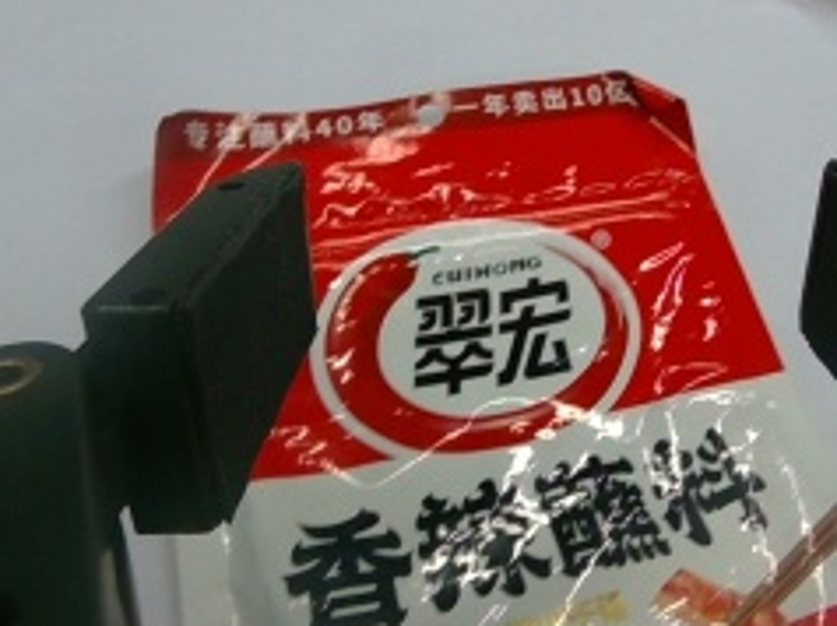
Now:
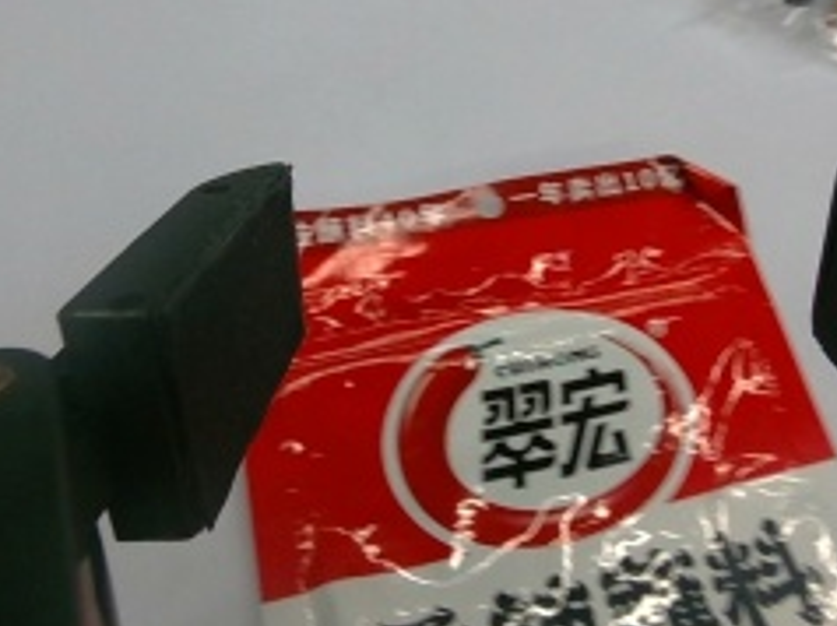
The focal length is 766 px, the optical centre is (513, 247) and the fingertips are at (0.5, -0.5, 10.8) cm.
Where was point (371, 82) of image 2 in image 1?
out of view
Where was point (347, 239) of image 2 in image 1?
[279, 144]
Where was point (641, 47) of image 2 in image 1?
out of view
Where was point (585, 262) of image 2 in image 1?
[528, 174]
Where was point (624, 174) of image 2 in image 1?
[571, 89]
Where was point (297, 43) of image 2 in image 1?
out of view
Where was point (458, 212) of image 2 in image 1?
[397, 121]
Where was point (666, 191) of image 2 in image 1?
[614, 107]
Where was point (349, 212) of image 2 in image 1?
[283, 118]
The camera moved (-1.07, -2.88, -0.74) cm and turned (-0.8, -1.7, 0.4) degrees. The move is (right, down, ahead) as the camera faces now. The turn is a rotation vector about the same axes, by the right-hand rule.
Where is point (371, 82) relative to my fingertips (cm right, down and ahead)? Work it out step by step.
Match in image 1: out of view, so can't triangulate
Estimated depth ≈ 26.8 cm
Right of the camera = (x - centre x) * depth / focal length = (371 - 513) * 26.8 / 766 = -5.0 cm
Down from the camera = (y - centre y) * depth / focal length = (82 - 247) * 26.8 / 766 = -5.8 cm
Offset = (right, down, depth) - fingertips = (-5.0, -5.8, 26.8) - (0.5, -0.5, 10.8) = (-5.5, -5.3, 16.0) cm
If I closed now, would that point be between the fingertips? no
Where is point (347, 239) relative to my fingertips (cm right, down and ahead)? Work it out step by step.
Match in image 1: (279, 144)
Lens distortion: small
With the camera's turn undone = (279, 144) rotated by (0.8, 1.7, -0.4) degrees = (302, 136)
Disparity in y = 136 - 239 = -103 px
Pixels from centre = 136 - 247 = -111 px
Depth = (focal length * move down - pixels from centre * move ahead) / disparity = (766 * (-2.88) - (-111) * (-0.74)) / (-103) = (-2206.08 - 82.14) / (-103) = -2288.22 / (-103) = 22.2 cm
Right of the camera = (x - centre x) * depth / focal length = (347 - 513) * 22.2 / 766 = -4.8 cm
Down from the camera = (y - centre y) * depth / focal length = (239 - 247) * 22.2 / 766 = -0.2 cm
Offset = (right, down, depth) - fingertips = (-4.8, -0.2, 22.2) - (0.5, -0.5, 10.8) = (-5.3, 0.3, 11.4) cm
If I closed now, would that point be between the fingertips? no
